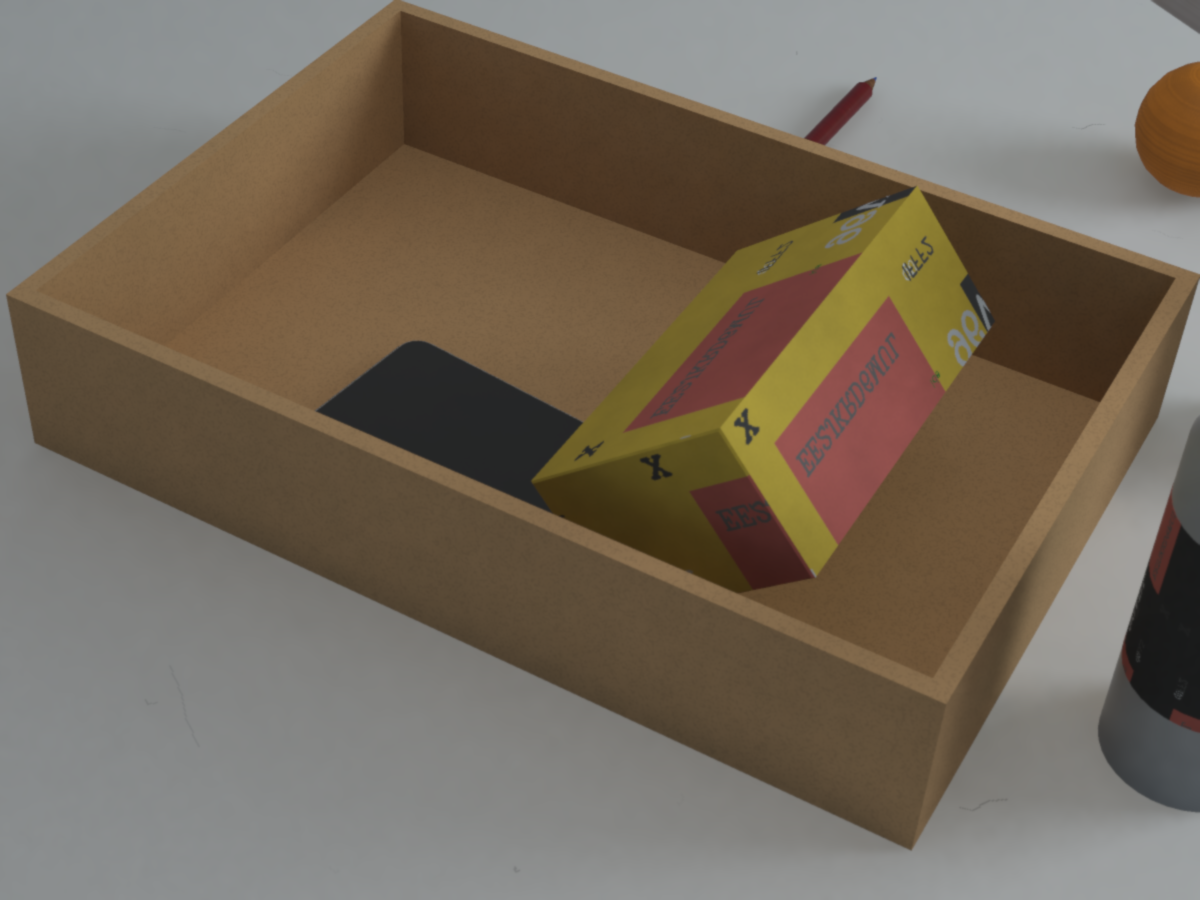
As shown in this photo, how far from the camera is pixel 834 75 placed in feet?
3.434

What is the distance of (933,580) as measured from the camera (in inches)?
30.66

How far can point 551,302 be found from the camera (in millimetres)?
895

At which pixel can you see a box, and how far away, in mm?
(777, 399), 695 mm

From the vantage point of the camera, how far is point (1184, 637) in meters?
0.660

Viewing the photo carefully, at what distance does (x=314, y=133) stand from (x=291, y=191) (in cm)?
2.7

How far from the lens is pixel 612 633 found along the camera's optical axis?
0.702m

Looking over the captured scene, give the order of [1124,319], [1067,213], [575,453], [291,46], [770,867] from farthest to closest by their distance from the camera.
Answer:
[291,46] > [1067,213] > [1124,319] > [575,453] > [770,867]

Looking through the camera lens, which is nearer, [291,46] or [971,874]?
[971,874]

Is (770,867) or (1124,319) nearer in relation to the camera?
(770,867)

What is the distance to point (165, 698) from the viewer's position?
72.4 centimetres

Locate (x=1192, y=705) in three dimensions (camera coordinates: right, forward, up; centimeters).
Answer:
(19.4, 67.4, -8.4)

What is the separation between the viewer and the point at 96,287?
2.638 feet

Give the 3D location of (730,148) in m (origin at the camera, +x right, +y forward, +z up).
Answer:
(0.056, 0.881, 0.129)

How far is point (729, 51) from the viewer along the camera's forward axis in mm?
1060

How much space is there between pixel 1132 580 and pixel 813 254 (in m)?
0.175

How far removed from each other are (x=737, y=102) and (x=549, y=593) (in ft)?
1.302

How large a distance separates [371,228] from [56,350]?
0.196m
